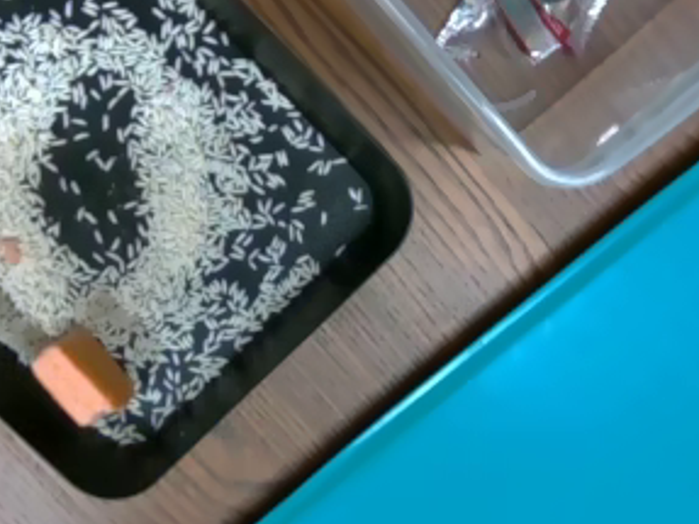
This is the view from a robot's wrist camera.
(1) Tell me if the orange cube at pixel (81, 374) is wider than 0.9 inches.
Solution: yes
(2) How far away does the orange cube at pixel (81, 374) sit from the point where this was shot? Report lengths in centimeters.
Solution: 32.2 centimeters
